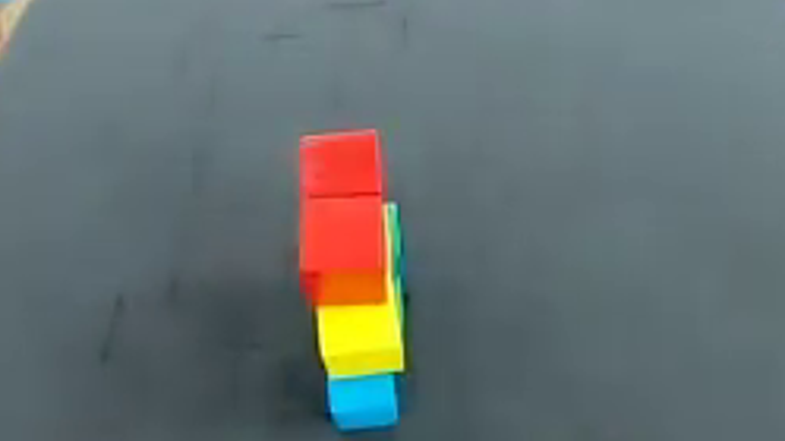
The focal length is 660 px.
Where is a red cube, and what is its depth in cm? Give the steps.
Pixel: (335, 162)
Endpoints: (301, 163), (379, 163)
Apparent size = 379 - 301 = 78 px
Actual size ≈ 3.0 cm
Depth = focal length * actual size / apparent size = 660 * 3.0 / 78 = 25.4 cm
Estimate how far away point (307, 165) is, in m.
0.26
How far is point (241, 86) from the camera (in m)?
0.44
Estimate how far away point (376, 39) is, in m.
0.46
